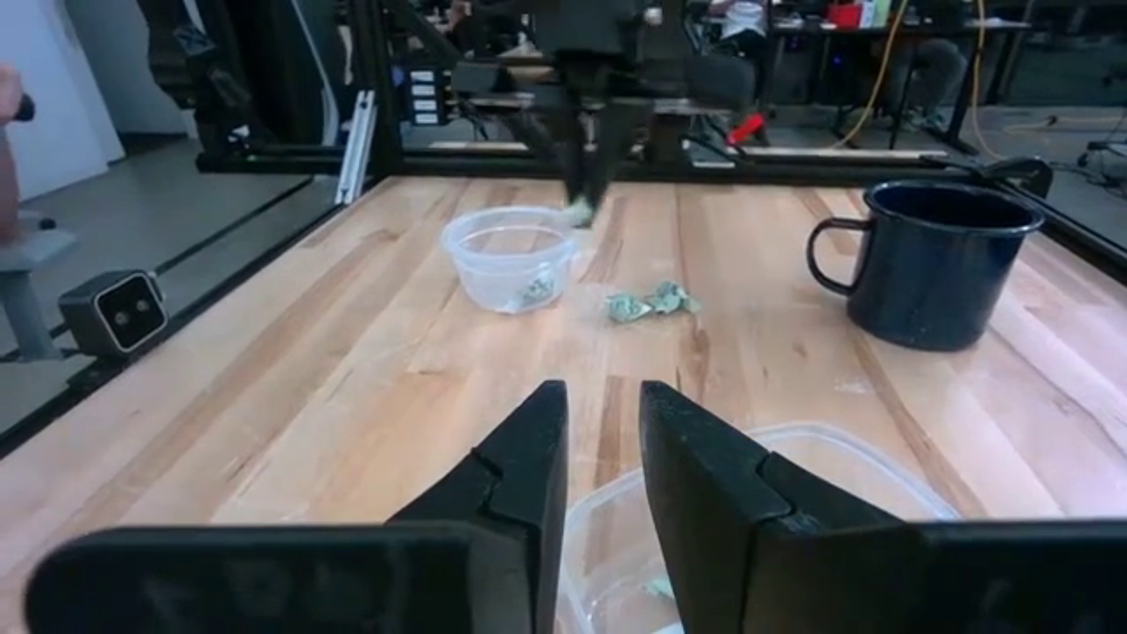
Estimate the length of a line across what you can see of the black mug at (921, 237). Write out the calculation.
True size ≈ 12.5 cm
Edge pixels: (871, 331), (950, 184)
Size in the image = sqrt((950 - 871)^2 + (331 - 184)^2) = 167 px
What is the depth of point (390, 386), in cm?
37.2
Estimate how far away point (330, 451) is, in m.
0.322
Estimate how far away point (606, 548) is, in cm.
26.3
